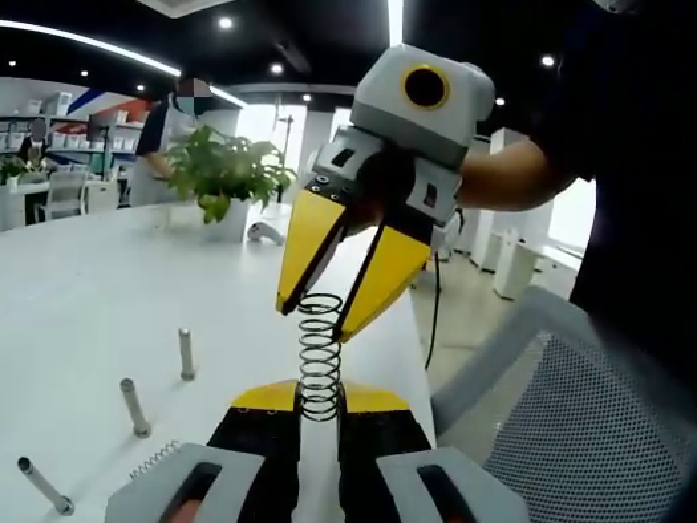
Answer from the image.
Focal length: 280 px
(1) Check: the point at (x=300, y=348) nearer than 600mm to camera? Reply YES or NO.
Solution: YES
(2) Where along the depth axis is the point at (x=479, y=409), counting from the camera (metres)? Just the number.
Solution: 0.24
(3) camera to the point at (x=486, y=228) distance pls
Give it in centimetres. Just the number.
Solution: 470
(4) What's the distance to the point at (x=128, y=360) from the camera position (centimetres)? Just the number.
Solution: 22
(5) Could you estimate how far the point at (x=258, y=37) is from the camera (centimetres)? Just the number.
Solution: 292
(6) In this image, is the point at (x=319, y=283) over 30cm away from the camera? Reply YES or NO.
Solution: YES
